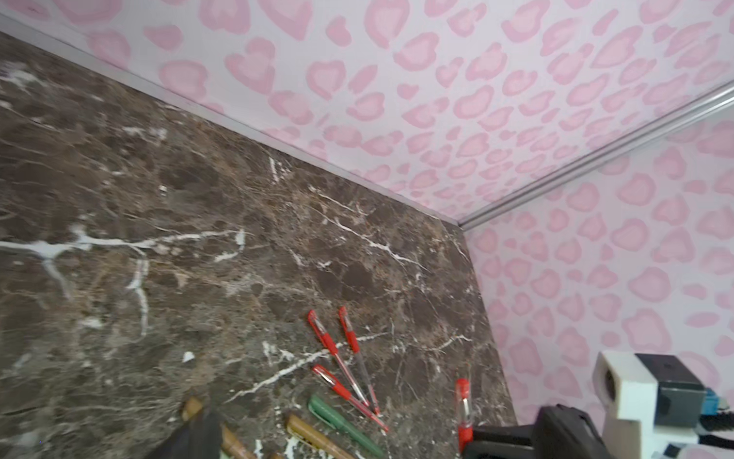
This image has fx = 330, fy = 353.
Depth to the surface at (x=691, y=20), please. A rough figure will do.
50 cm.
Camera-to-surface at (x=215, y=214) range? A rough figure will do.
41 cm.
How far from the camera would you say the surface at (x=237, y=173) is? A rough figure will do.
45 cm.
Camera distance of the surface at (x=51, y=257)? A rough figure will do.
28 cm.
